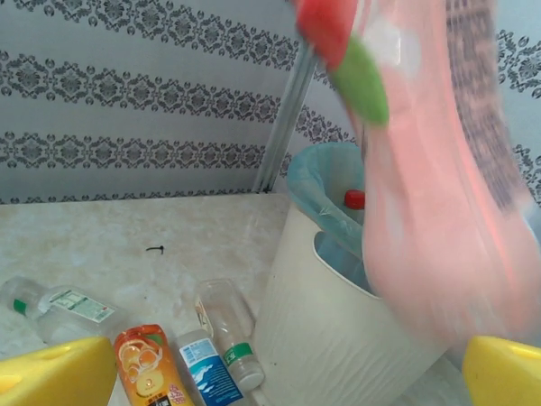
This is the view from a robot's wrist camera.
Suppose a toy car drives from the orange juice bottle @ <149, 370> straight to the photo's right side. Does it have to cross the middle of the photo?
yes
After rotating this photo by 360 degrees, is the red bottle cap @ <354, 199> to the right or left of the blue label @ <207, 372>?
right
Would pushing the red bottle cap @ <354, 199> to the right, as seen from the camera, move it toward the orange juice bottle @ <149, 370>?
no
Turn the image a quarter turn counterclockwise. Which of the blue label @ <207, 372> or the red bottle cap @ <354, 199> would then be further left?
the red bottle cap
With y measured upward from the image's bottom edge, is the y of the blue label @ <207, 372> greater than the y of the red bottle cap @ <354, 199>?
no
